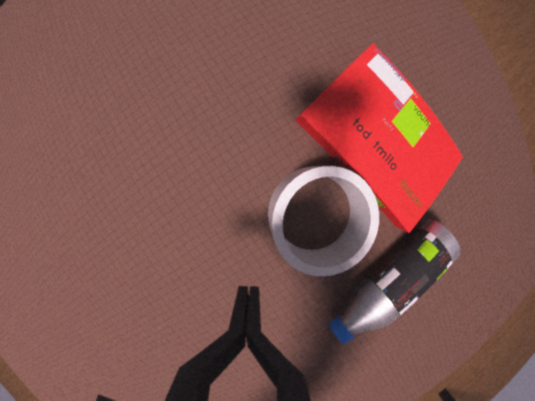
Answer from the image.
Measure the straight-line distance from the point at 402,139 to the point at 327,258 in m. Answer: 0.135m
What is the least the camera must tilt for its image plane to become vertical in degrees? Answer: 82 degrees
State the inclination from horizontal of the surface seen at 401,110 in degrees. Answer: 0 degrees
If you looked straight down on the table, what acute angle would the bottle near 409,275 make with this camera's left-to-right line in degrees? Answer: 40 degrees
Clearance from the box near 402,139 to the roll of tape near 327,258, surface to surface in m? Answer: 0.006m
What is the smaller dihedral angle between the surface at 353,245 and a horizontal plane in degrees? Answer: 90 degrees
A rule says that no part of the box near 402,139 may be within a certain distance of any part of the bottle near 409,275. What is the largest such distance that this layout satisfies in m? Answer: 0.011m
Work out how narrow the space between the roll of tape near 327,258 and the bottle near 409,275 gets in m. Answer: 0.040m
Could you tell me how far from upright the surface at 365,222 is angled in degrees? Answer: 1 degree
